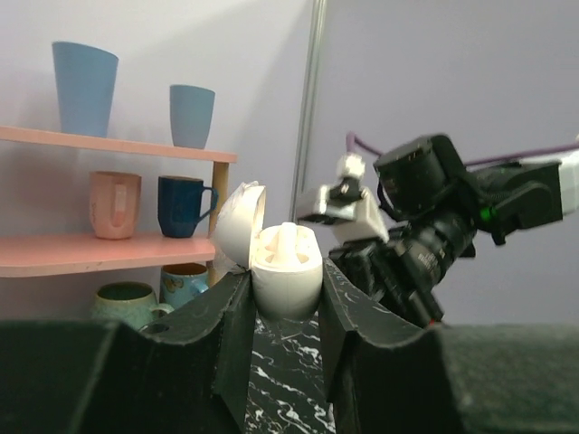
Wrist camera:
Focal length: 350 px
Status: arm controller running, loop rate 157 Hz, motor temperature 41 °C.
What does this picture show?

A gripper's fingers are close to a white object in front of a small shelf of cups and mugs, with a second robot arm on the right.

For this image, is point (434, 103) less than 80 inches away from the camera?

Yes

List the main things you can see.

cups, mugs, a shelf, a white object, gripper fingers, another robot arm

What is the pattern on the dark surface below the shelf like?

It is black with irregular white patches, a bit like marble.

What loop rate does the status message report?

157 Hz

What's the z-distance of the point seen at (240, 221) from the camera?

Seen from the camera, the point seen at (240, 221) lies at a depth of 4.7 inches.

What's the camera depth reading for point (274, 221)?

Point (274, 221) appears at a camera distance of 42.2 inches.

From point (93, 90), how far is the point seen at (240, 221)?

Between point (93, 90) and the point seen at (240, 221), the distance is 20.6 inches.

